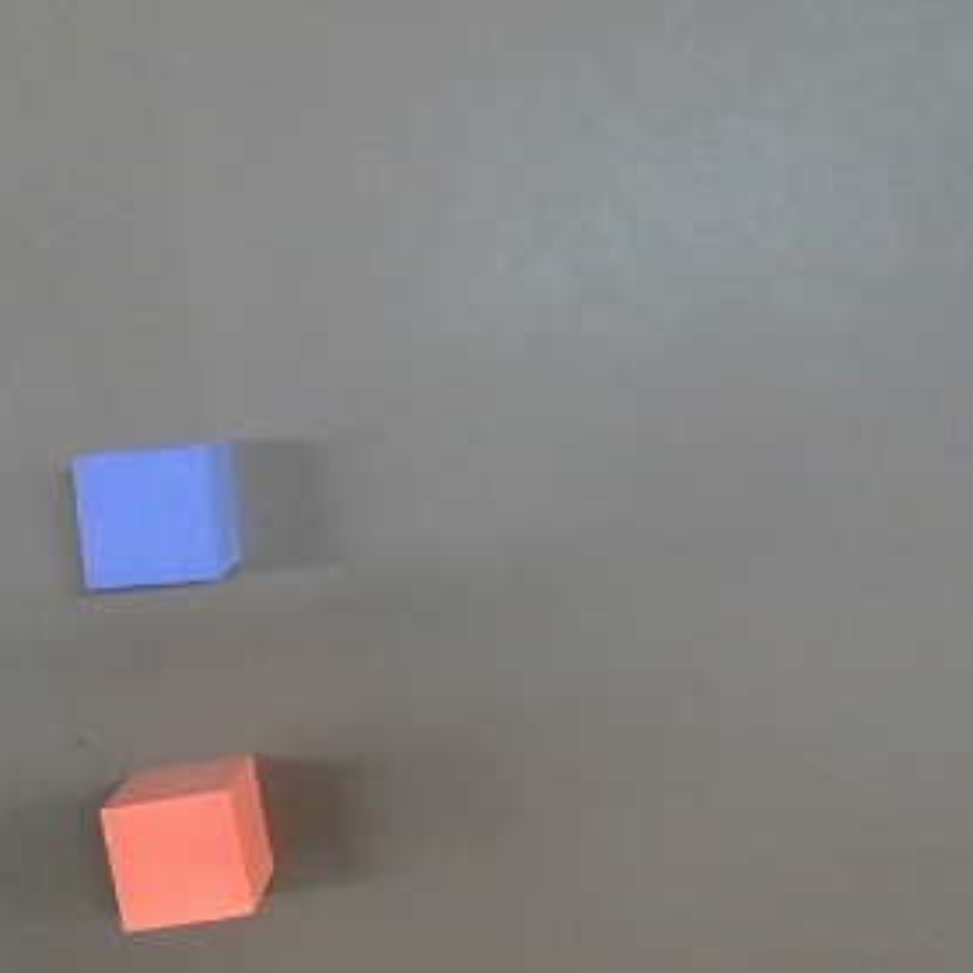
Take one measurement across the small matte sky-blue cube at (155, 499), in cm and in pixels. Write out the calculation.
Real size ~ 5.9 cm
Edges: (151, 448), (163, 581)
Size in the image = sqrt((163 - 151)**2 + (581 - 448)**2) = 134 px
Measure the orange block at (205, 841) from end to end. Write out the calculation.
Real size ~ 7.0 cm
Edges: (111, 857), (263, 832)
Size in the image = sqrt((263 - 111)**2 + (857 - 832)**2) = 154 px
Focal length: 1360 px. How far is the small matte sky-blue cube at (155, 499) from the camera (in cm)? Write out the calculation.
Distance = focal length * real size / size in the image = 1360 * 5.9 / 134 = 59.9 cm
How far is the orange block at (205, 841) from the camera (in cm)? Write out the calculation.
Distance = focal length * real size / size in the image = 1360 * 7.0 / 154 = 61.8 cm
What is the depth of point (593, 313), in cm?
64.7
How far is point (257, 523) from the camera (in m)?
0.667
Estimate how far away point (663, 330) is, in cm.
64.7
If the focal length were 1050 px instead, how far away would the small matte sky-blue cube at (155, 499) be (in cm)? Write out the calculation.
Distance = focal length * real size / size in the image = 1050 * 5.9 / 134 = 46.2 cm
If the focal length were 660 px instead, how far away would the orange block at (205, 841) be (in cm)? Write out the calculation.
Distance = focal length * real size / size in the image = 660 * 7.0 / 154 = 30.0 cm
